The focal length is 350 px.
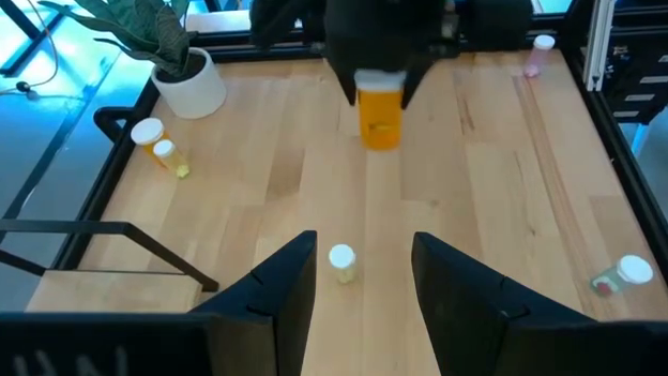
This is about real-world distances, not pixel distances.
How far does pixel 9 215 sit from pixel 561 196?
2.157 meters

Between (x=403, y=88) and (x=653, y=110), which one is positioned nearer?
(x=403, y=88)

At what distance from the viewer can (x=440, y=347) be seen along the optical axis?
8.4cm

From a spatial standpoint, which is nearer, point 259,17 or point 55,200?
point 259,17

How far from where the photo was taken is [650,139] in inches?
54.82

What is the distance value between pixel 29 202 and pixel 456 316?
7.051ft

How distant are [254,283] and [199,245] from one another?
16.67 inches

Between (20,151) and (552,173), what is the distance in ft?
7.918

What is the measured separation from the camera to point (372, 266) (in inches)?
16.53

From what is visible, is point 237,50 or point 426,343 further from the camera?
point 237,50

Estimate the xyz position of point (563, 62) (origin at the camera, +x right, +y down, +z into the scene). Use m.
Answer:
(0.387, -0.211, 0.578)

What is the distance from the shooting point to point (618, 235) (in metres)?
0.409

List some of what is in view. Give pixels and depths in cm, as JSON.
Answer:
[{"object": "white cap", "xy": [380, 81], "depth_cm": 27.5}, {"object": "small white-capped bottle", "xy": [340, 260], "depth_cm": 36.3}]

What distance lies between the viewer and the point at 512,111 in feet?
1.735

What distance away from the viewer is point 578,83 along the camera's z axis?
0.549 meters

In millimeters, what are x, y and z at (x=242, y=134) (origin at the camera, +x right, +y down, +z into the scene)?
(-148, -87, 561)

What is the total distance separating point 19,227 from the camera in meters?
0.278

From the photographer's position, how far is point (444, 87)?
57.3 cm
